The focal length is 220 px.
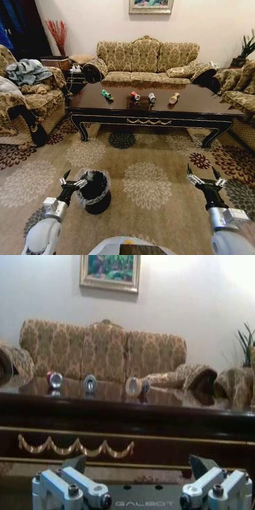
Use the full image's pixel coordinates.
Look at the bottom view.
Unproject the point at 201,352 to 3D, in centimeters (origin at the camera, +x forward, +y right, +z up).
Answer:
(312.8, 107.1, 32.8)

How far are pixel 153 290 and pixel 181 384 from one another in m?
1.26

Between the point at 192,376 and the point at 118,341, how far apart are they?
3.315 ft

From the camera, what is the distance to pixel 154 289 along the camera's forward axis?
9.911ft

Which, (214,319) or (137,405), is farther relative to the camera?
(214,319)

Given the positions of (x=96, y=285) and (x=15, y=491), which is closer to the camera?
(x=15, y=491)

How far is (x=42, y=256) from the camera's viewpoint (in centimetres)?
284.5

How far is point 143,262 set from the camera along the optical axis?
2.99 metres

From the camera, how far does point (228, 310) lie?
3.14 m

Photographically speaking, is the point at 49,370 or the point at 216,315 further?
the point at 216,315

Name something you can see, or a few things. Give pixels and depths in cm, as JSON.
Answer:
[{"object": "sofa", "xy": [105, 354], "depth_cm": 266.7}, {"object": "table", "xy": [112, 410], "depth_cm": 85.6}]

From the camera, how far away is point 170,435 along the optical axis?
91.2cm

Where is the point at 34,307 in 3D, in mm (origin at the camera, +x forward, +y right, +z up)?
(2860, -1227, 742)

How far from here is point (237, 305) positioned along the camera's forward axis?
3150 millimetres

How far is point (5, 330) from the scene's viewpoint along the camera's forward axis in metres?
2.83

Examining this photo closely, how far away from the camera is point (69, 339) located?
8.676 feet

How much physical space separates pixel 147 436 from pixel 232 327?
2783 millimetres

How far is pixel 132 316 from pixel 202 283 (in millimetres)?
1069
